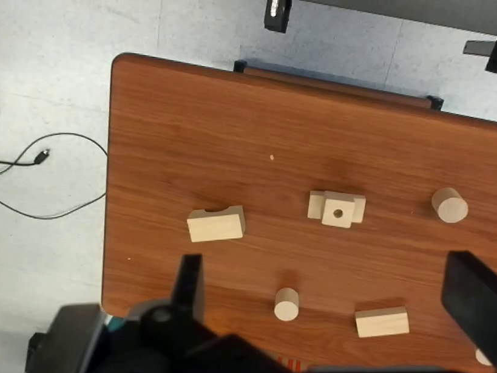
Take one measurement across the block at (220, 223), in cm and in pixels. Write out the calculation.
Real span ≈ 6.7 cm
Edges: (188, 227), (244, 221)
Span in the image = √((244 - 188)² + (227 - 221)²) = 56 px
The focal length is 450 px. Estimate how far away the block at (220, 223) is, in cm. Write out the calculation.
Depth = focal length · real span / span in the image = 450 · 6.7 / 56 = 53.8 cm
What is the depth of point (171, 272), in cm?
57.9
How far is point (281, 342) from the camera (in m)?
0.60
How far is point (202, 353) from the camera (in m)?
0.09
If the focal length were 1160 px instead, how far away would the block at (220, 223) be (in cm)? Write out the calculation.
Depth = focal length · real span / span in the image = 1160 · 6.7 / 56 = 138.8 cm
